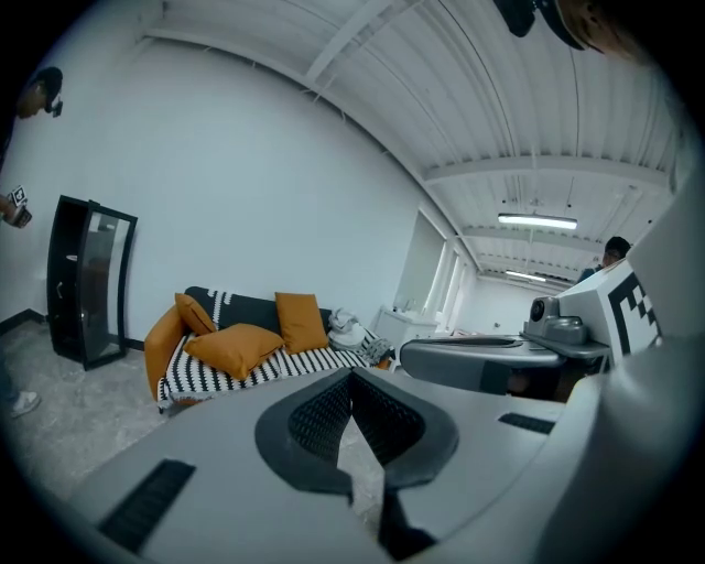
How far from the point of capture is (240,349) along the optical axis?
0.678 m

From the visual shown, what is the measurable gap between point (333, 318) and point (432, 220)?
105.11 inches

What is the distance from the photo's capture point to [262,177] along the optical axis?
3.780 feet

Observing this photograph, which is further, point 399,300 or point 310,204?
point 399,300

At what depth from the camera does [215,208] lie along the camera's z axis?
0.989 metres

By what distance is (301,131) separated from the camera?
122.7 centimetres

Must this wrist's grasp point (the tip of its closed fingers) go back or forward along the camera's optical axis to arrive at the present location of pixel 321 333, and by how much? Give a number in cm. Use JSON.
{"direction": "forward", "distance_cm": 126.0}

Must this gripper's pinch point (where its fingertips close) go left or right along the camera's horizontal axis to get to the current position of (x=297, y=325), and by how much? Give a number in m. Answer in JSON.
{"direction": "left", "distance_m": 0.453}

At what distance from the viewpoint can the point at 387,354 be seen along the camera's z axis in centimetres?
139.1

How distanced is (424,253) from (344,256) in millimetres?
1952

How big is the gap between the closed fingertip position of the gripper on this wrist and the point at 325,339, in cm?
136.6

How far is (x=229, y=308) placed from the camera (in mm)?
1104

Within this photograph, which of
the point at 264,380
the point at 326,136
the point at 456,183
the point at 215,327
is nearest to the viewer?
the point at 264,380

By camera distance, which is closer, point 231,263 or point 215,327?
point 215,327

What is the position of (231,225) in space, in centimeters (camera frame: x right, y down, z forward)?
(-94.5, -44.4, 109.2)

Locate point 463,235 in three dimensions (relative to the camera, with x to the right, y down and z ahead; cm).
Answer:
(255.1, -110.1, 341.2)

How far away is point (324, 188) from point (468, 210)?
2.898 meters

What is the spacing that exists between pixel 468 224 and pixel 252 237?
410.5 cm

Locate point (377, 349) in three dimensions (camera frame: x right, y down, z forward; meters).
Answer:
(0.213, 0.612, 1.441)

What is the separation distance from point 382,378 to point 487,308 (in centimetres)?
687.3

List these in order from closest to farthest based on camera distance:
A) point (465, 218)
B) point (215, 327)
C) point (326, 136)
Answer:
1. point (215, 327)
2. point (326, 136)
3. point (465, 218)

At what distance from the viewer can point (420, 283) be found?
10.143 feet

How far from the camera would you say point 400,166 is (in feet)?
6.855

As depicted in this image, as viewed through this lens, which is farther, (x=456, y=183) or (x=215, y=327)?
(x=456, y=183)

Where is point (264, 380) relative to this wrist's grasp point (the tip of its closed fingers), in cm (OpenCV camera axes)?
(-49.6, 48.9, 66.8)

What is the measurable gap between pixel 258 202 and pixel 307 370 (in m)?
1.338

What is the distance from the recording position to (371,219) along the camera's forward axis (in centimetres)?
192.8
